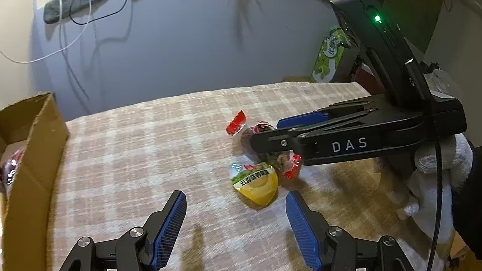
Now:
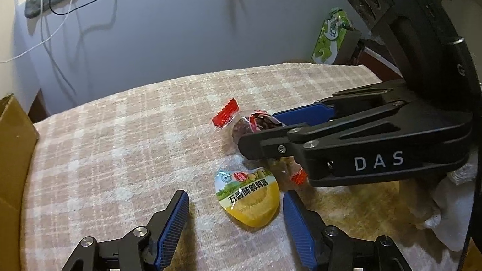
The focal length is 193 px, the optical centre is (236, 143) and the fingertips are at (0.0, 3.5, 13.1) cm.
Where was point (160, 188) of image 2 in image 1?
[186, 177]
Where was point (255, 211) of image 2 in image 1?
[260, 192]
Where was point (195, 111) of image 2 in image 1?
[211, 120]
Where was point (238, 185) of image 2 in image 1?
[248, 173]
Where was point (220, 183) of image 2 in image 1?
[234, 171]
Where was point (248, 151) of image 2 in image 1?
[258, 146]
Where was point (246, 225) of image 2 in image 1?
[253, 202]
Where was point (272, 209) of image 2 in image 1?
[273, 192]
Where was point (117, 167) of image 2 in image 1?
[149, 160]
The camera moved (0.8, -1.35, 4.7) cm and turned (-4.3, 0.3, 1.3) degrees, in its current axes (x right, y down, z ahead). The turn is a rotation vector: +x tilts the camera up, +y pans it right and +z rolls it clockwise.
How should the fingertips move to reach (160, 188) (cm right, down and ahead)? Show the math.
In image 1: (186, 177)
Lens distortion: too large to triangulate
Estimated depth ≈ 13.0 cm
Right of the camera ≈ -5.5 cm
Down from the camera ≈ 3.3 cm
Offset = (right, down, depth) − fingertips = (-5.5, 3.3, 13.0) − (0.0, 3.5, 13.1) = (-5.5, -0.2, -0.1) cm
Between the fingers? no
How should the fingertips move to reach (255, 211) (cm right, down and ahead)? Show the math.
In image 1: (260, 192)
Lens distortion: small
Without the rotation = (260, 192) rotated by (4.3, -0.3, -1.3) degrees = (260, 176)
Shift in y = 176 − 211 = -35 px
Pixels from centre = 176 − 143 = 33 px
Depth = (focal length × move down − pixels from centre × move ahead) ÷ shift = (193 × (-1.35) − 33 × 4.7) ÷ (-35) = (-260.55 − 155.1) ÷ (-35) = -415.65 ÷ (-35) = 11.9 cm
Right of the camera ≈ 1.2 cm
Down from the camera ≈ 4.4 cm
Offset = (right, down, depth) − fingertips = (1.2, 4.4, 11.9) − (0.0, 3.5, 13.1) = (1.2, 0.9, -1.2) cm
Between the fingers? yes
